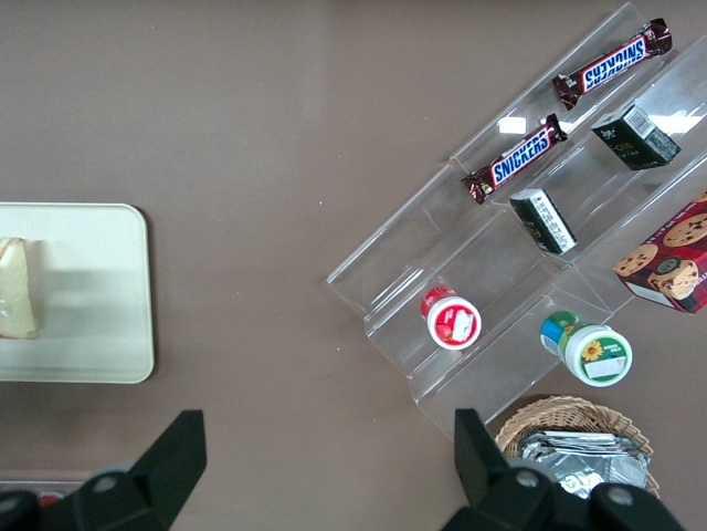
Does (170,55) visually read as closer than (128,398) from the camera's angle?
Yes

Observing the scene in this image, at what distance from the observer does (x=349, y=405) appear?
63.5 cm

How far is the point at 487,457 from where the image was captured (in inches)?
4.38

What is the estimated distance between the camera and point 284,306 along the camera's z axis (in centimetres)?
61.8

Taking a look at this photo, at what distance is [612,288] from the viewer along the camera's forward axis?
52.0 cm

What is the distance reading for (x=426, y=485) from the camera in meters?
0.65

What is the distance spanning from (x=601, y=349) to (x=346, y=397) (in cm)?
36.3

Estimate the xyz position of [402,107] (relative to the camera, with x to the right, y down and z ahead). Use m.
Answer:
(0.056, -0.203, 0.576)

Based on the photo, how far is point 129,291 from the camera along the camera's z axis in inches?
24.36

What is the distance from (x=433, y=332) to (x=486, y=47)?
0.38 metres

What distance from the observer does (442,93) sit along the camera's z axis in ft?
1.88

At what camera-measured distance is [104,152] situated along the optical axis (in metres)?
0.59

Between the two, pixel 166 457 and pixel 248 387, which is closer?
pixel 166 457

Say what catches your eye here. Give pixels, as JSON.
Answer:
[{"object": "sandwich", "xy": [19, 290]}]

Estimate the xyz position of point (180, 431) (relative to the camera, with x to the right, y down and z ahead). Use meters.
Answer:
(-0.051, 0.048, 0.125)

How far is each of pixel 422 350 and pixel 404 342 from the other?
2.6 cm

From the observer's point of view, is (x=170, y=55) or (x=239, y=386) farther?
(x=239, y=386)

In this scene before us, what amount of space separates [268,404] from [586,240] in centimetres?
49.2
